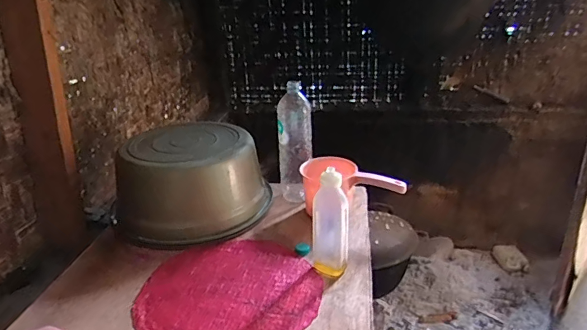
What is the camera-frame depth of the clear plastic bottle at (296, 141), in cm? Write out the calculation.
Edge pixels: (292, 80), (297, 203)
True size parallel to the image plane ≈ 31.8 cm
Size in the image = sqrt((297 - 292)^2 + (203 - 80)^2) = 123 px
Focal length ≈ 440 px
Depth = focal length * true size / size in the image = 440 * 31.8 / 123 = 113.8 cm
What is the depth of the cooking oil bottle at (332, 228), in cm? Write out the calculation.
Edge pixels: (331, 166), (329, 276)
True size parallel to the image plane ≈ 22.2 cm
Size in the image = sqrt((331 - 329)^2 + (276 - 166)^2) = 110 px
Depth = focal length * true size / size in the image = 440 * 22.2 / 110 = 88.8 cm
